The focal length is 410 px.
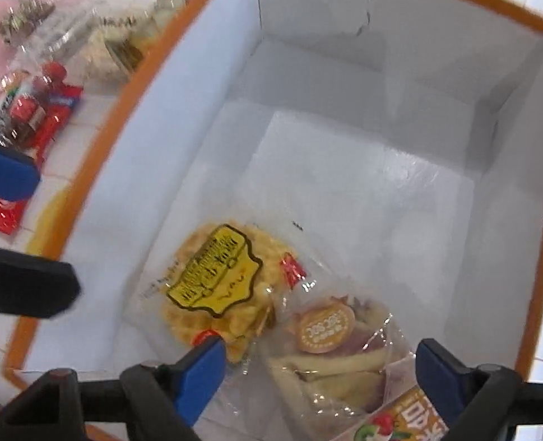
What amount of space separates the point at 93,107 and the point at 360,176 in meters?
0.227

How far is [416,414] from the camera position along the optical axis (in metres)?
0.165

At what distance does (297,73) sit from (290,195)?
10.4 centimetres

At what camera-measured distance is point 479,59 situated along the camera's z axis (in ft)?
0.829

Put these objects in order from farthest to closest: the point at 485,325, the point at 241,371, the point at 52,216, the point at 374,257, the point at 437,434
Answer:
the point at 52,216, the point at 374,257, the point at 241,371, the point at 485,325, the point at 437,434

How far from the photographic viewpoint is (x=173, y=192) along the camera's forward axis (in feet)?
0.948

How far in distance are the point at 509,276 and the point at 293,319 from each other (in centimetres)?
11.3

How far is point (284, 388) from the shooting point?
19.2cm

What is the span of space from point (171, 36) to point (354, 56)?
0.157 metres

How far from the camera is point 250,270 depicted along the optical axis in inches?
8.95

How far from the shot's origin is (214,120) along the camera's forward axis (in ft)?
1.021

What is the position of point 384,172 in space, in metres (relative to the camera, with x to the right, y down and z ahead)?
(0.079, -0.035, 0.288)

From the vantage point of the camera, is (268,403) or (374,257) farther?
(374,257)

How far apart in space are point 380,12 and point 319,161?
0.115 m

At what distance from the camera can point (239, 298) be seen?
22.0 cm

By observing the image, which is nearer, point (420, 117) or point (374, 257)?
point (374, 257)

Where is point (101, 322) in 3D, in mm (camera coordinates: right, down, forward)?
(-104, 59, 234)

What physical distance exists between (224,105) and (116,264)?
149 mm

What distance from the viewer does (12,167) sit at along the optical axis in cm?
13.1

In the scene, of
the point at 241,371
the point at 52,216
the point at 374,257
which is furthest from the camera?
the point at 52,216

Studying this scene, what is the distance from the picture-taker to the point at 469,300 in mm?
227

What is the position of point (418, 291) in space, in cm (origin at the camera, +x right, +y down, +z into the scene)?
(9.6, 4.6, 26.1)
